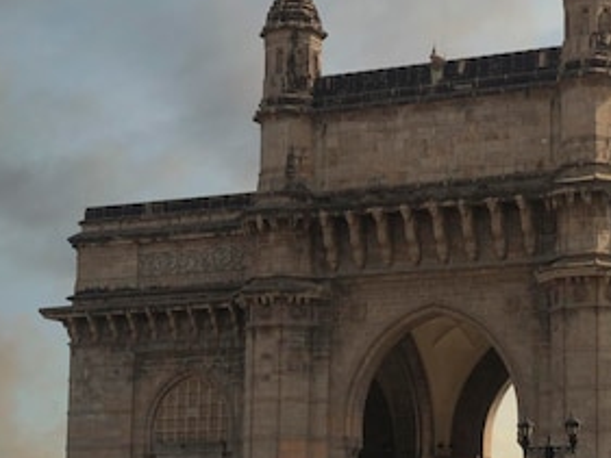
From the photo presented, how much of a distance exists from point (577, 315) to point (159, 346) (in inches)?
510

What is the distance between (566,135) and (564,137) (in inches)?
4.5

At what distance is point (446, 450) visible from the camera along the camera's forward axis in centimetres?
5098

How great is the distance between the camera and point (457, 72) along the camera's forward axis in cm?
4381

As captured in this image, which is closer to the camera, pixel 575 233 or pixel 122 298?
pixel 575 233

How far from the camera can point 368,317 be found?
144 feet

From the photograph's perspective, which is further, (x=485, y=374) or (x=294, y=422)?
(x=485, y=374)

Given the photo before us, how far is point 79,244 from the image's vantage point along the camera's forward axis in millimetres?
50094

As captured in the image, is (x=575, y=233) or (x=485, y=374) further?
(x=485, y=374)

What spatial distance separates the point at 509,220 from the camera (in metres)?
42.1

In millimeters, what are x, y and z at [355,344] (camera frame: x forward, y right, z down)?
(43905, 1218, 2809)

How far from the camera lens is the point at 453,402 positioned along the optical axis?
168ft

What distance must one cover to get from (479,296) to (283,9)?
9.51 meters

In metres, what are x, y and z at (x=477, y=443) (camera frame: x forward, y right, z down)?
(51.63, 4.94, 6.20)

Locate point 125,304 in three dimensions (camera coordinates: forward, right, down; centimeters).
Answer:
(4844, -479, 203)

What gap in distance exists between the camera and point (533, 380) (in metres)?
41.2

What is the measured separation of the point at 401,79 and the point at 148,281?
30.6 feet

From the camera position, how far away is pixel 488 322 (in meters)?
42.1

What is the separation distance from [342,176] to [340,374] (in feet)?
16.1

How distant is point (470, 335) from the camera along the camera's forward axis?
49771 millimetres

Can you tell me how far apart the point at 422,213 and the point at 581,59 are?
529cm
